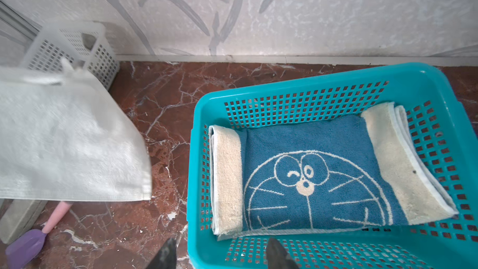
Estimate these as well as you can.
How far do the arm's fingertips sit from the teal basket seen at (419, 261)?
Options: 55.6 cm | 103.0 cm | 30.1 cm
30.1 cm
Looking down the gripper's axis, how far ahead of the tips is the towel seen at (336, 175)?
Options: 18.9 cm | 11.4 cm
18.9 cm
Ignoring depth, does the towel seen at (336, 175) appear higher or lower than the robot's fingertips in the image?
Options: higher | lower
higher
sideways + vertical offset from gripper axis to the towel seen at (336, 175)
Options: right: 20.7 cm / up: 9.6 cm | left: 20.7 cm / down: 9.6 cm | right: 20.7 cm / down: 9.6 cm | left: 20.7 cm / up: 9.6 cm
right: 20.7 cm / down: 9.6 cm
